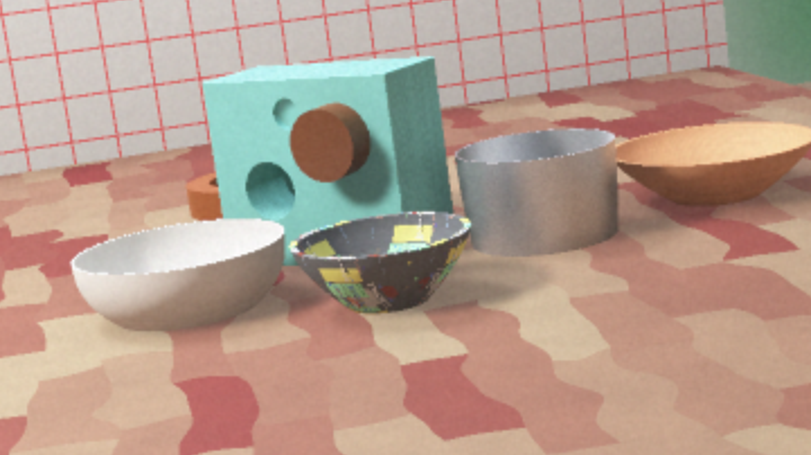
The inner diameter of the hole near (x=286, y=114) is 2.1cm.
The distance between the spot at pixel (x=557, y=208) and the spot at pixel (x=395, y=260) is 15.6cm.
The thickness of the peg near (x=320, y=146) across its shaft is 4.8cm.
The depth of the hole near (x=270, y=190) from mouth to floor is 4.6cm.
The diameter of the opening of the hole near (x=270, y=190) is 4.0cm.
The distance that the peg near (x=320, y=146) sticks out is 2.2cm.
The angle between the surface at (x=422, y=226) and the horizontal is 64 degrees.
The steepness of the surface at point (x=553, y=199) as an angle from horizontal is 87 degrees.
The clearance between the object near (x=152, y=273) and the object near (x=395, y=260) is 1.4cm.
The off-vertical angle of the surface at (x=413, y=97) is 0 degrees.
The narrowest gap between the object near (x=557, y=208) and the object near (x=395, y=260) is 4.8cm.
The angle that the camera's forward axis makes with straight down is 77 degrees.
